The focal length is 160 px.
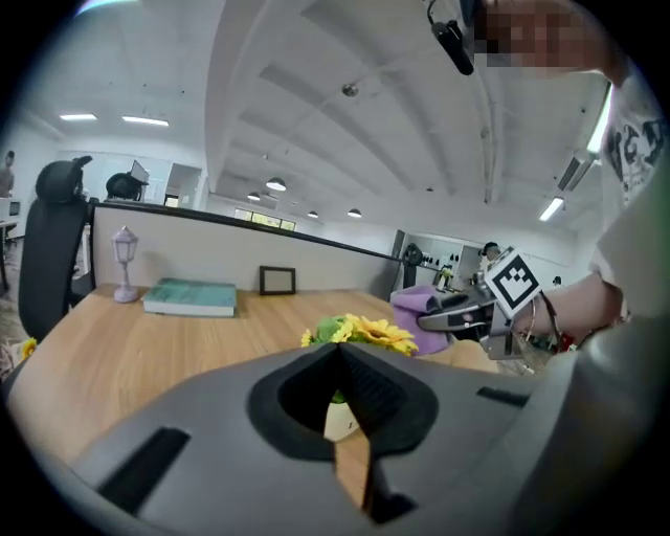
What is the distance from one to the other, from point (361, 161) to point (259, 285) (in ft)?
15.44

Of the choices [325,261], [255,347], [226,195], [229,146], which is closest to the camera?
[255,347]

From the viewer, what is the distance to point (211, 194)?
4.44m

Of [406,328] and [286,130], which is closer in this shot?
[406,328]

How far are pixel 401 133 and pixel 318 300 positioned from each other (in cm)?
380.2

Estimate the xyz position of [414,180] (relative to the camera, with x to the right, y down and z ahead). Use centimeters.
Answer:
(244.9, -265.4, 427.5)

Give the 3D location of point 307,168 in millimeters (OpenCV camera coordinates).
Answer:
(-939, -3258, 4731)

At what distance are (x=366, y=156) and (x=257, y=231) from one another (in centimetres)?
439.1

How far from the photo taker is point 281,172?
4966 millimetres

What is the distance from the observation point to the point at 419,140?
2623 millimetres

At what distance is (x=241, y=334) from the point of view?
0.32m

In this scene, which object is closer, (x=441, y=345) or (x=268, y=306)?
(x=441, y=345)

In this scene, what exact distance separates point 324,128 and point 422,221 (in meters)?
4.26

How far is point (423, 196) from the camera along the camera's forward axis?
487.9cm

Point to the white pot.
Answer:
(340, 419)

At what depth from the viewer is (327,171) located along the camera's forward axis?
4.79 metres

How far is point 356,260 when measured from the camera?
3.122ft

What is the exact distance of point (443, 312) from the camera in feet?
0.69
